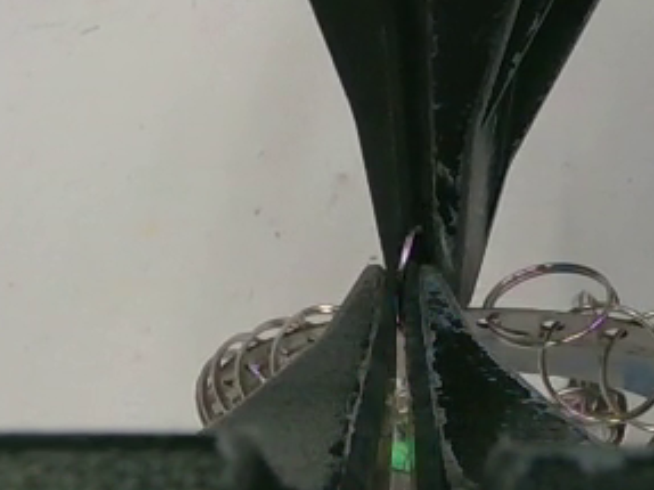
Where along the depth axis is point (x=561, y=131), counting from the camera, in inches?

About 12.8 inches from the camera.

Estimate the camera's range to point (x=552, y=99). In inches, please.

Roughly 13.1 inches from the viewpoint.

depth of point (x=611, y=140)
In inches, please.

It's roughly 12.4 inches from the lens.

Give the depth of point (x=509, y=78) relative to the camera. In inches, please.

Approximately 5.8 inches.

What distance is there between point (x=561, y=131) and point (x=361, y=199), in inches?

About 3.3 inches apart.

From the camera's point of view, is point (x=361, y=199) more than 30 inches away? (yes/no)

No.

